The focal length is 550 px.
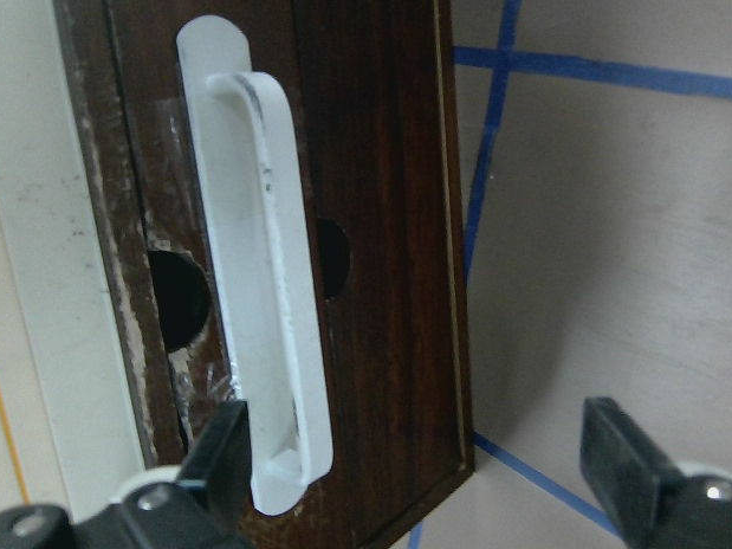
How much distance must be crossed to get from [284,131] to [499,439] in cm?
25.5

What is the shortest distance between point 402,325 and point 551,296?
0.086 meters

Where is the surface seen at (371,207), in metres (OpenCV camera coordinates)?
(0.003, -0.034, 0.279)

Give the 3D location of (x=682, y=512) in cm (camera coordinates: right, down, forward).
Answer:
(5.3, 4.0, 9.1)

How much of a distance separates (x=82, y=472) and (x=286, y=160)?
130 millimetres

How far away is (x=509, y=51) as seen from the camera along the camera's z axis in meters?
0.290

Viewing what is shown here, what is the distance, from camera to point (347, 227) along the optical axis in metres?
0.268

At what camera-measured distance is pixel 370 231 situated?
28.0 centimetres

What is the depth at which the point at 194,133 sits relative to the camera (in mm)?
203

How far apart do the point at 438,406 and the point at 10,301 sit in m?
0.233

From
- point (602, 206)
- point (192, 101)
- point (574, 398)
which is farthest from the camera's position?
point (574, 398)

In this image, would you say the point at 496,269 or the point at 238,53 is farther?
the point at 496,269

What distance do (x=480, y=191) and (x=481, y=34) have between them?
0.085m

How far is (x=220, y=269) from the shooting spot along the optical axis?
214mm

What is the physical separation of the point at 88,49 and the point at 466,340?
9.99 inches

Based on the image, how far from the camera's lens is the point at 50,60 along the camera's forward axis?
17.4 centimetres

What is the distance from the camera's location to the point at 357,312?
279mm

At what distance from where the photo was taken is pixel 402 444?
31.3 centimetres

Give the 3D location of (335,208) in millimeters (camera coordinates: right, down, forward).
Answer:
(-15, -31, 262)

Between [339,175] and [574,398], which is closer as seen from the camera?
[339,175]

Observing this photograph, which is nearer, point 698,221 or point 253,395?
point 253,395

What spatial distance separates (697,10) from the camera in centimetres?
23.0

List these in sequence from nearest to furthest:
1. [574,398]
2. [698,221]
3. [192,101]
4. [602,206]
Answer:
[192,101], [698,221], [602,206], [574,398]
